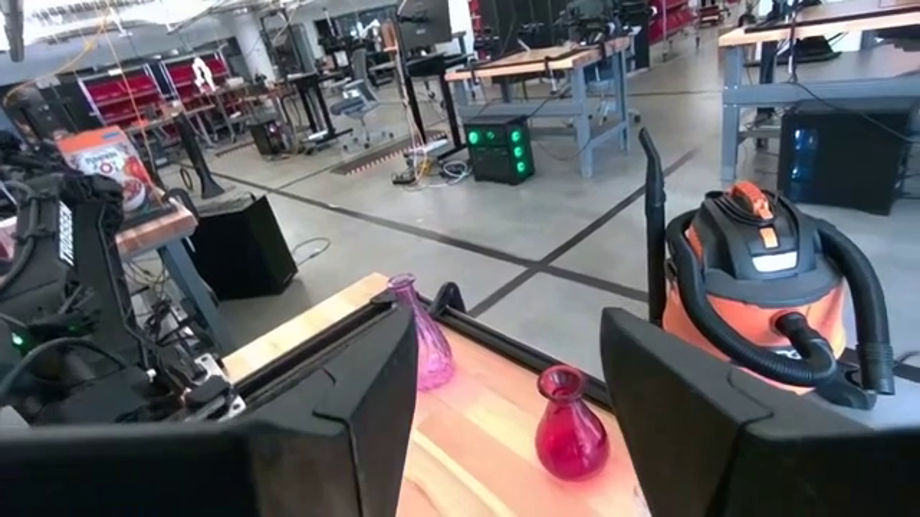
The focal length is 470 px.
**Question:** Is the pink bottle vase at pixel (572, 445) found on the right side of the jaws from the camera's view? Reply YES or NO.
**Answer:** YES

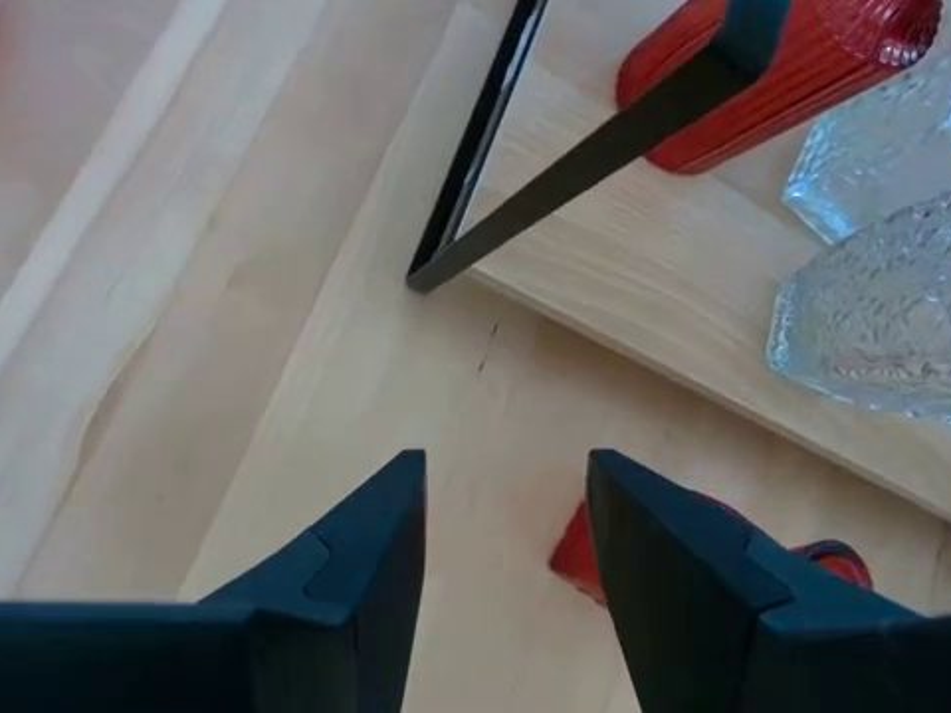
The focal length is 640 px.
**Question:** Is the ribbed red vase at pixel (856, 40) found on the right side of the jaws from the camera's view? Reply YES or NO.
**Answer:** YES

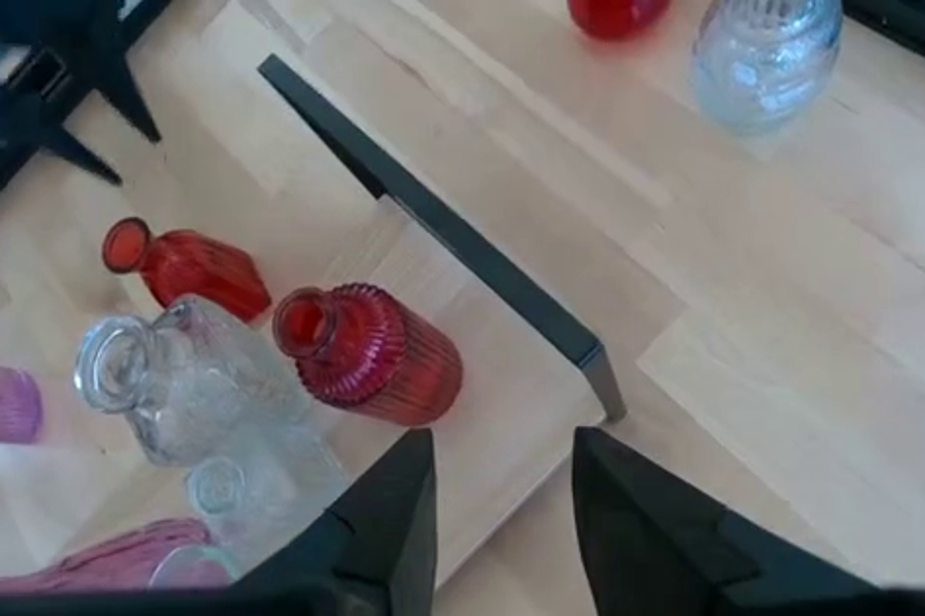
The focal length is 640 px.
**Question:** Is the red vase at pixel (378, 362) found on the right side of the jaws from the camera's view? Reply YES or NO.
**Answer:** NO

